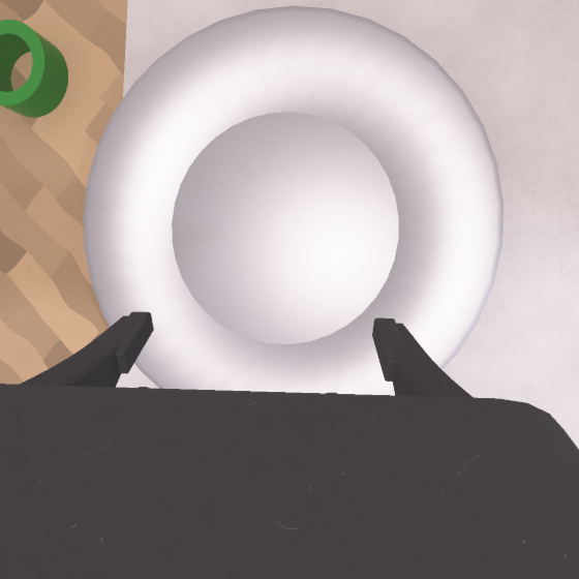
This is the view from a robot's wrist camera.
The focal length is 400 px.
Operator: What's the range from the camera to the plate @ 293,205, in centimeters? Number only.
Robot: 22.0
Operator: What's the range from the camera to the surface at 58,25, in centimeters? Number only.
Robot: 24.1
Operator: What's the range from the camera to the surface at 101,101, in centimeters? Number only.
Robot: 24.0
Operator: What's the range from the camera to the surface at 343,48, in centimeters? Number only.
Robot: 20.2
Operator: What's the range from the camera to the surface at 77,11, in centimeters? Number only.
Robot: 23.9
Operator: What's the range from the camera to the surface at 255,352, in centimeters? Number only.
Robot: 22.6
Operator: The surface at 471,374 is how far from the camera, in centimeters? Number only.
Robot: 21.5
Operator: What's the camera depth reading for the surface at 102,98, in centimeters? Number only.
Robot: 23.9
